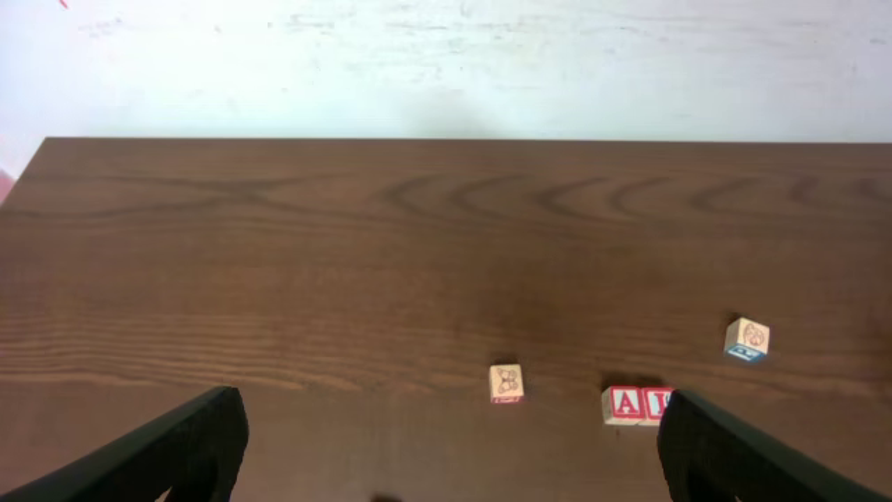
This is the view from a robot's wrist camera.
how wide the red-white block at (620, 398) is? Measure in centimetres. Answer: roughly 3.5cm
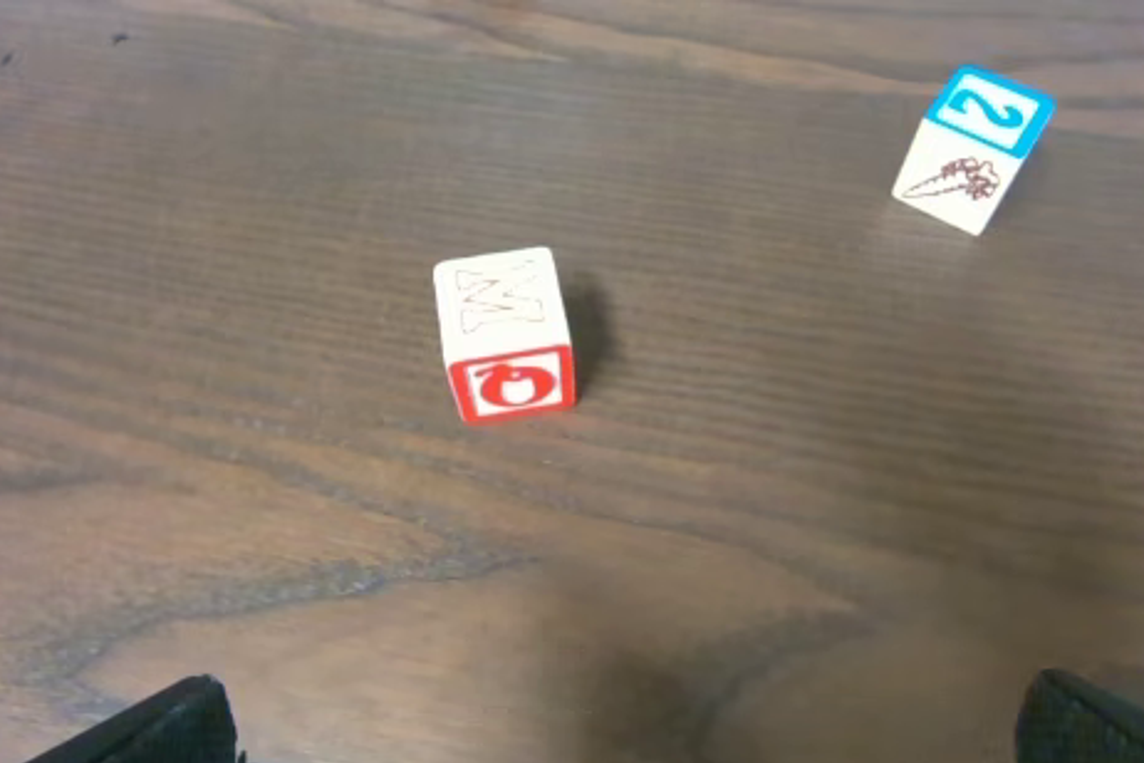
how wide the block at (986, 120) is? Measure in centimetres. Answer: roughly 2.8cm
